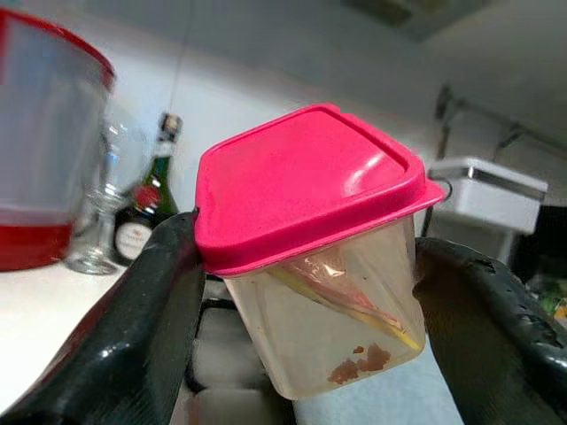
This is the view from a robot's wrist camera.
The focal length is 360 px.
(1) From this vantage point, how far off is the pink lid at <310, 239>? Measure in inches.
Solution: 3.3 inches
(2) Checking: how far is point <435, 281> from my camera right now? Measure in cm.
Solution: 8.9 centimeters
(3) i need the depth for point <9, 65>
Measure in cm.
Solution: 38.5 centimeters
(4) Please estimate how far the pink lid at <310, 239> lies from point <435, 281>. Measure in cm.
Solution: 3.4 centimeters
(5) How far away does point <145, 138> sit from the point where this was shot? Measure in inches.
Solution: 25.3 inches
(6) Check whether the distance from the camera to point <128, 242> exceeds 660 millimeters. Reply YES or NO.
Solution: NO
